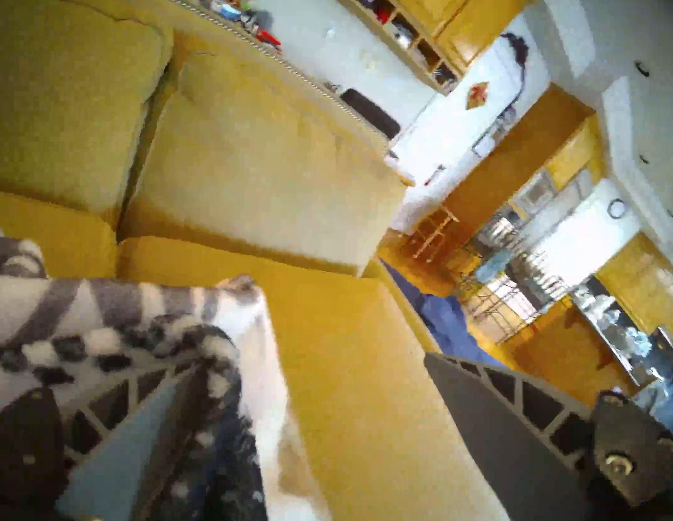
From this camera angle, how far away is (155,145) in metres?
0.471

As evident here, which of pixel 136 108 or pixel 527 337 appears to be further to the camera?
pixel 527 337

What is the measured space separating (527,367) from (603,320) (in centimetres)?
99.6

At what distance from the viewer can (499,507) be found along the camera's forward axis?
429mm

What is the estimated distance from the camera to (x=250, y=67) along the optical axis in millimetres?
534

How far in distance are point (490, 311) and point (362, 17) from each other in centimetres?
338.2

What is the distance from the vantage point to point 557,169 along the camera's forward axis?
316.3 centimetres

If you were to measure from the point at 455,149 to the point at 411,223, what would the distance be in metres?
0.984

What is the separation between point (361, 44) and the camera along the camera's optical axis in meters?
2.055

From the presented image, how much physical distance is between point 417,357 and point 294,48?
2094 mm

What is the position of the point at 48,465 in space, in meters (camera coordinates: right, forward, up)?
(-0.051, 0.039, -0.036)

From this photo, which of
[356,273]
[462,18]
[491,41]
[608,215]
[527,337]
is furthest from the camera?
[608,215]

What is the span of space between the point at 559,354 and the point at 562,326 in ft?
1.008

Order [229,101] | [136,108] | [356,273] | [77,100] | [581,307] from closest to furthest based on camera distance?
1. [77,100]
2. [136,108]
3. [229,101]
4. [356,273]
5. [581,307]

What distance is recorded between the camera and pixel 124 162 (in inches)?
17.49

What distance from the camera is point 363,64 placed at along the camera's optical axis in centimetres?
217.2

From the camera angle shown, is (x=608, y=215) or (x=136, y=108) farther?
(x=608, y=215)

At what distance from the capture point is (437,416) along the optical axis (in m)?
0.504

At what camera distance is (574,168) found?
3272 millimetres

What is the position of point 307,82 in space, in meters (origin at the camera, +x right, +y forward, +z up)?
(-0.070, 0.761, 0.456)

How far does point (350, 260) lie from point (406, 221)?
3.081 metres

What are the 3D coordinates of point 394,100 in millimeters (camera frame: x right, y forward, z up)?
(485, 2493, 1327)

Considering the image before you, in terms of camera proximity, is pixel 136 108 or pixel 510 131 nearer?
pixel 136 108
